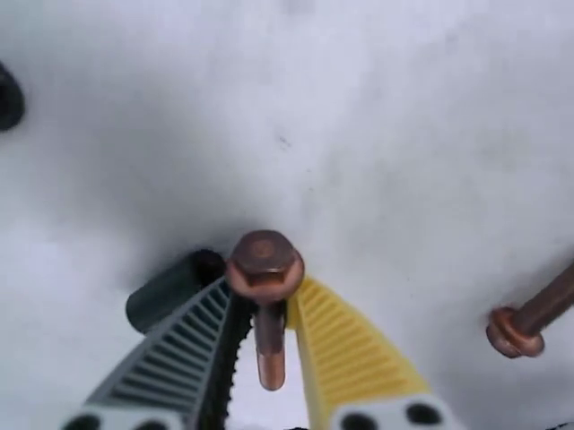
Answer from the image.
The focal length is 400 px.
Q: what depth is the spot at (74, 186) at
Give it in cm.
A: ~12.1 cm.
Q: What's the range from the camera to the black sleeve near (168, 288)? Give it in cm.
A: ~13.0 cm.
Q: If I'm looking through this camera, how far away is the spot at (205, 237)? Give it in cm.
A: ~13.4 cm.
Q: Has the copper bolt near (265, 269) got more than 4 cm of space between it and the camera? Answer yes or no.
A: Yes.
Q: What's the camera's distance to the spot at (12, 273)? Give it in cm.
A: ~15.1 cm.
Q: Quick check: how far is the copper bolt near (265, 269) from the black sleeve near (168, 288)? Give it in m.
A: ~0.039 m.
